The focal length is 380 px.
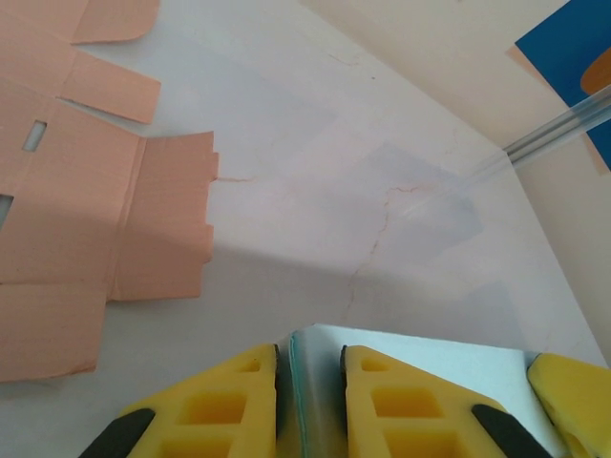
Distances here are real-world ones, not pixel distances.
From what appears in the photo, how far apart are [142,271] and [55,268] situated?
31 mm

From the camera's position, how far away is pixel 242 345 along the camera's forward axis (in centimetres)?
18.0

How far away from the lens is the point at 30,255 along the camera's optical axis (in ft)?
0.456

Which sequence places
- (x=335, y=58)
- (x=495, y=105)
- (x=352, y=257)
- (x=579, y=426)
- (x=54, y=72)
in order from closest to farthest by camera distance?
1. (x=579, y=426)
2. (x=54, y=72)
3. (x=352, y=257)
4. (x=335, y=58)
5. (x=495, y=105)

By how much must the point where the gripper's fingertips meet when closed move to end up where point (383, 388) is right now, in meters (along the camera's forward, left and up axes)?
(-0.023, -0.013, 0.005)

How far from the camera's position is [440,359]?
4.83 inches

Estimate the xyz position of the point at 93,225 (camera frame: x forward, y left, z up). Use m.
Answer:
(0.158, 0.090, 0.001)

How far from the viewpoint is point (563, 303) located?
0.512 m

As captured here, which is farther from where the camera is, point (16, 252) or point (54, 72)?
point (54, 72)

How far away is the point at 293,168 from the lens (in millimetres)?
262

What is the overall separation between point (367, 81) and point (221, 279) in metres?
0.304

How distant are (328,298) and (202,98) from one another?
0.481 feet

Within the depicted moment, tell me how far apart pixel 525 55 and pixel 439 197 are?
358 mm

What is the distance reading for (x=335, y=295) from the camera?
9.25 inches

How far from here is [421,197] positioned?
0.368m

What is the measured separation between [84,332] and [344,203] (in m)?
0.197

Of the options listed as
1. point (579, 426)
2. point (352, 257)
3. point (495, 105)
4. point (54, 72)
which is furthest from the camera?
point (495, 105)

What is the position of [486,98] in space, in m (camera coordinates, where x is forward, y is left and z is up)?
(0.651, -0.315, 0.227)

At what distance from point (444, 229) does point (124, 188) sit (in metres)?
0.298

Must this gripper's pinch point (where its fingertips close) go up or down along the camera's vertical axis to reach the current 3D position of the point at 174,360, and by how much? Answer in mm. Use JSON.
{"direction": "down", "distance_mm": 20}

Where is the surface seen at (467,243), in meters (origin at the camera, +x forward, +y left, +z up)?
(0.392, -0.169, -0.016)

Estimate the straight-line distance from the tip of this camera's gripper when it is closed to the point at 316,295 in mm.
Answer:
131

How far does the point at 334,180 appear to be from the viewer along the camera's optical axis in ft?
0.941

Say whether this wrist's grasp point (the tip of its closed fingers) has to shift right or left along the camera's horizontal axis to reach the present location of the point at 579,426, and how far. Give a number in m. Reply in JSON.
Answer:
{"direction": "right", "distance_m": 0.098}

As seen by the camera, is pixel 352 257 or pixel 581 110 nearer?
pixel 352 257

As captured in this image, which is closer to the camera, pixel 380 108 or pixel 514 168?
pixel 380 108

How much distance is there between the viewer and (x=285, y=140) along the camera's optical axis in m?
0.269
